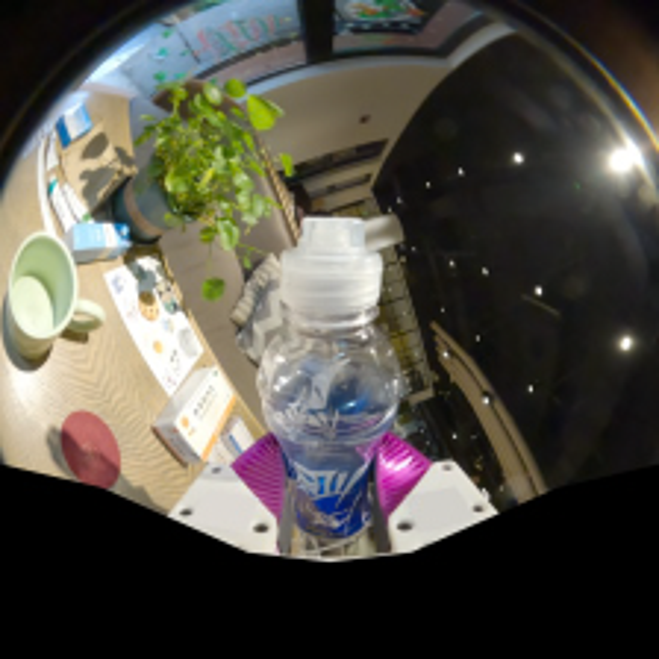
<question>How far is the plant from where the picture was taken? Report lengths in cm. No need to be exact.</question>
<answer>roughly 27 centimeters</answer>
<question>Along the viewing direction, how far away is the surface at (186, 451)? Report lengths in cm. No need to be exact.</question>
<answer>roughly 28 centimeters</answer>
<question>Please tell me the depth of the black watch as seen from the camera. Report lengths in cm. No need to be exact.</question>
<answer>This photo doesn't show any black watch.</answer>
